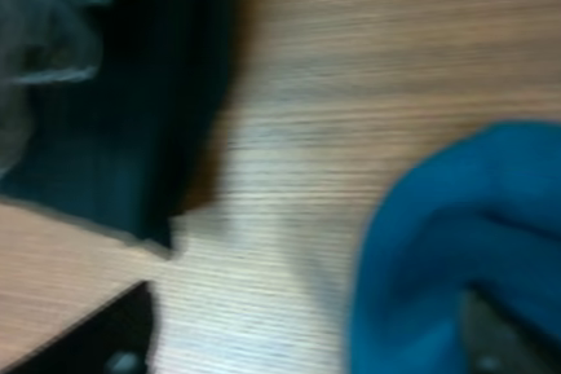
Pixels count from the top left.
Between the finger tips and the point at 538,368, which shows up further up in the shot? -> the finger tips
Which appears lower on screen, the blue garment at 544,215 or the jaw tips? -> the jaw tips
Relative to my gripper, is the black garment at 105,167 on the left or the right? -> left
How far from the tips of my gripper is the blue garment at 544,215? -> 2.9in
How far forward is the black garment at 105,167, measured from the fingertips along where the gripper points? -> 1.4in
